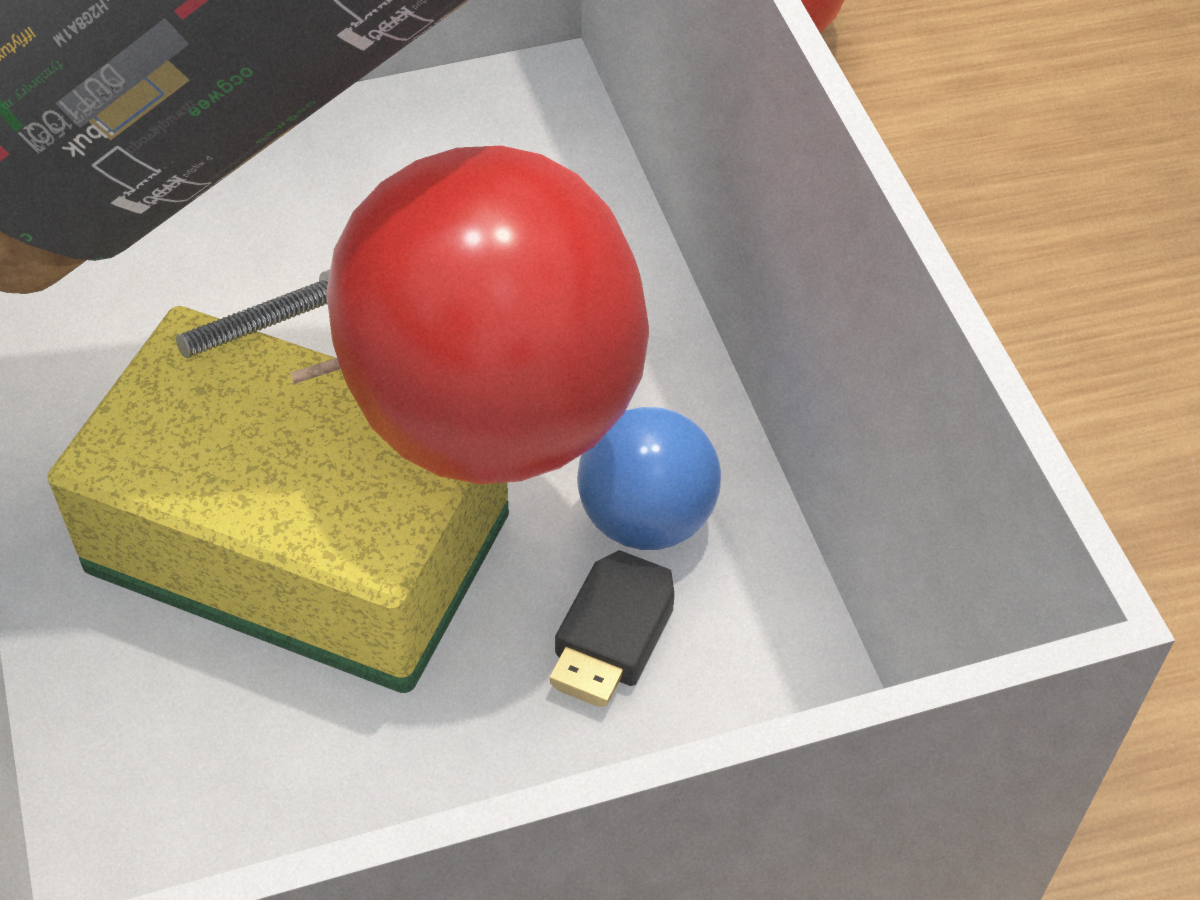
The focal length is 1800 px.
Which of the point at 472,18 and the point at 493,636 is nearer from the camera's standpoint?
the point at 493,636

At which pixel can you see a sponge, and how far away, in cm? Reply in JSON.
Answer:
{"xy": [271, 506], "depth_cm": 38.9}

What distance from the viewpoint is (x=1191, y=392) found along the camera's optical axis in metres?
0.47

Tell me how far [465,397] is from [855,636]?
0.401ft

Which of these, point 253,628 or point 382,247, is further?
point 253,628

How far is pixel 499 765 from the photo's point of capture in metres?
0.40

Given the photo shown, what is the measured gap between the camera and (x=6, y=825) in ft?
1.20

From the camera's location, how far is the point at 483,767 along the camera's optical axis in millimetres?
395

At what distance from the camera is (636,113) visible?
0.50m

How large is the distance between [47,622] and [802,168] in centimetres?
20.0

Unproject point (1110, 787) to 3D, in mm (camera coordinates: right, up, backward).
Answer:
(113, -74, -398)

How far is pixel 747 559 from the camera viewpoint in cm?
42.9

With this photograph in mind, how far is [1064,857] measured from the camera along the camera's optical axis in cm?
38.8

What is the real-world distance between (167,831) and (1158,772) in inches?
8.54

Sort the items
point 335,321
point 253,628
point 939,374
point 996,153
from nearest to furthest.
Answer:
1. point 939,374
2. point 335,321
3. point 253,628
4. point 996,153

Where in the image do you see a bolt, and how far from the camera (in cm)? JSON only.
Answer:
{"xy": [254, 318], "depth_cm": 41.5}

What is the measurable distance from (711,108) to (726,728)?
147 millimetres

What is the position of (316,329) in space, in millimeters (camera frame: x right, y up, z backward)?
(-74, 31, -471)

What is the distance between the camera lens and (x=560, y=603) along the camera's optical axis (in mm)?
421
